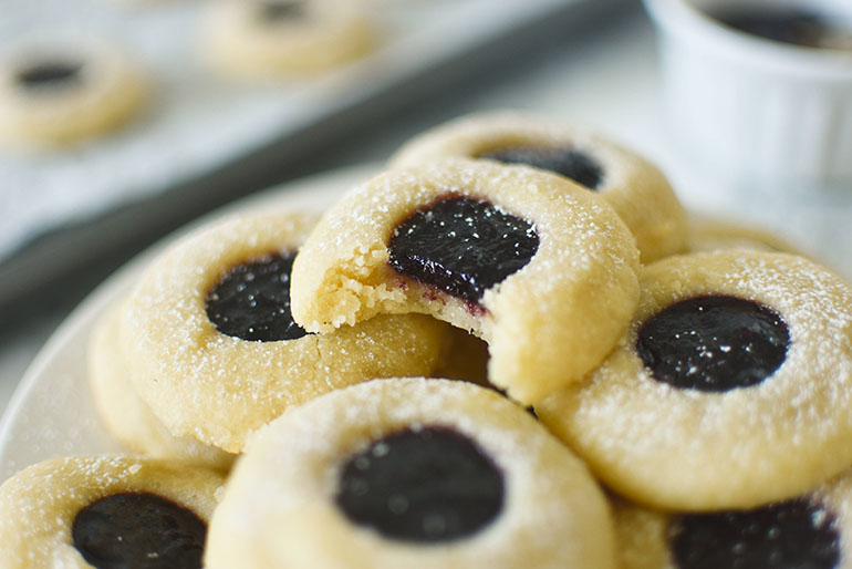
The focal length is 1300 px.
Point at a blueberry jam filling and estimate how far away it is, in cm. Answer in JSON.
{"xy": [422, 486], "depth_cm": 17.0}
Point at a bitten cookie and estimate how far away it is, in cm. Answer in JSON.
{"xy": [478, 266], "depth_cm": 19.2}
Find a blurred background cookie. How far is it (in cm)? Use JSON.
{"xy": [570, 163], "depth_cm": 23.0}
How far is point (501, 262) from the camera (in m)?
0.193
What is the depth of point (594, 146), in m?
0.235
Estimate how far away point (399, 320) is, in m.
0.205
